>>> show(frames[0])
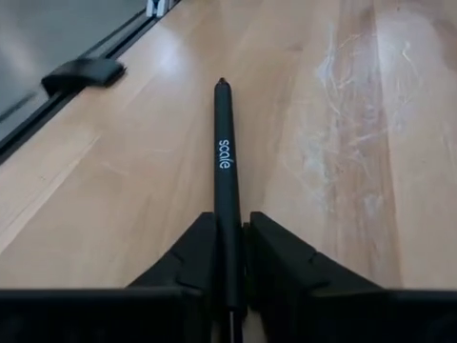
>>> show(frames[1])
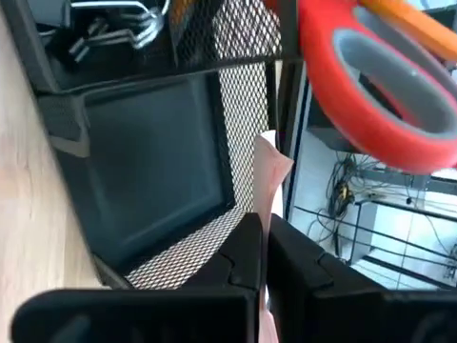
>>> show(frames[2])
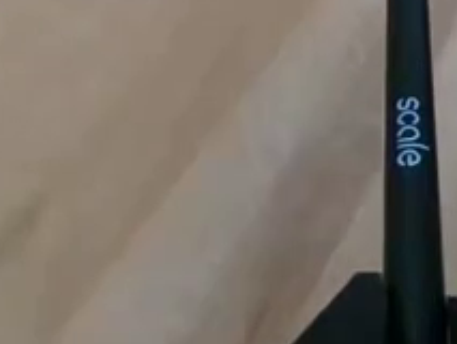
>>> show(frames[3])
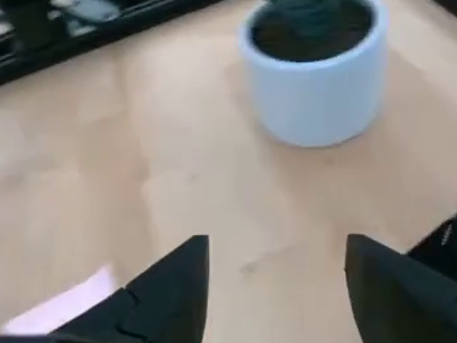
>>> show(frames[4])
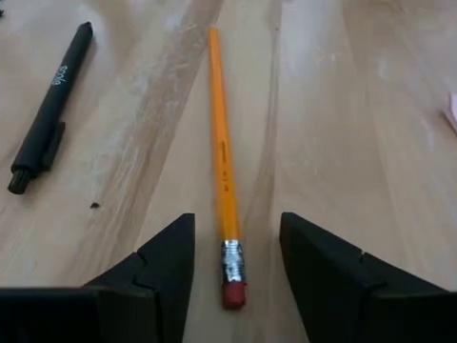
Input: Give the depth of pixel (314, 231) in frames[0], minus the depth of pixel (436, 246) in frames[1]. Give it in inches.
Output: -88.5 inches.
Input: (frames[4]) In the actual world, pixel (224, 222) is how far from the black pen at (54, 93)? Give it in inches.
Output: 4.4 inches.
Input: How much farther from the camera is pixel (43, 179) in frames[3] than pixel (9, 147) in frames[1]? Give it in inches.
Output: 8.4 inches.
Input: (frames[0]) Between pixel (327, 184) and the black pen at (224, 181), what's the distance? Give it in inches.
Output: 1.2 inches.
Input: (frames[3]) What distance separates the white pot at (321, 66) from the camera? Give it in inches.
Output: 9.8 inches.
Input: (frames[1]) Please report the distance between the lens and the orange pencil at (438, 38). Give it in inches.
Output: 3.8 inches.
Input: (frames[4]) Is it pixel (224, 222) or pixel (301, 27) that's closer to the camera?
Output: Pixel (224, 222).
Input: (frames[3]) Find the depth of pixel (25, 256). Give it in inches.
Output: 11.8 inches.
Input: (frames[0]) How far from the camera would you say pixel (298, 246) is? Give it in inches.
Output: 3.0 inches.
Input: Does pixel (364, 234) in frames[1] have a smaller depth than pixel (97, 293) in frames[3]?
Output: No.
